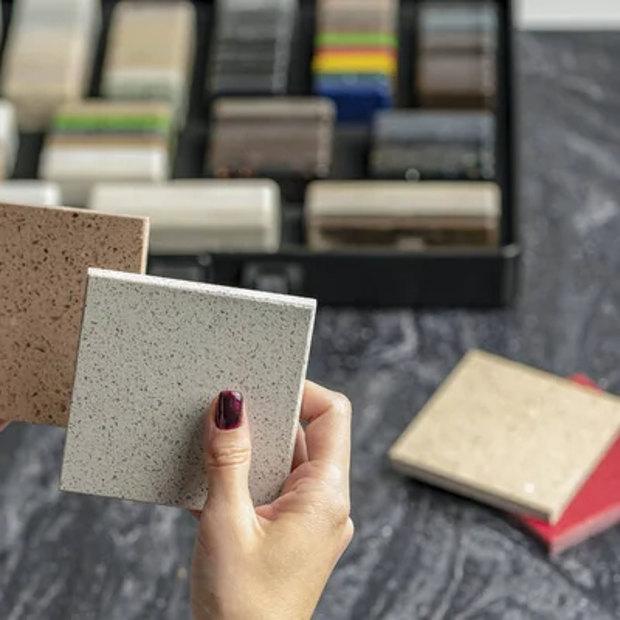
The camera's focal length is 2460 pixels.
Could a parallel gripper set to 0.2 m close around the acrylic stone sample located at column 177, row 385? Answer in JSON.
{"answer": true}
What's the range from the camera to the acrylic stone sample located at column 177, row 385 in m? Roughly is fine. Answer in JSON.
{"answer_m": 1.01}
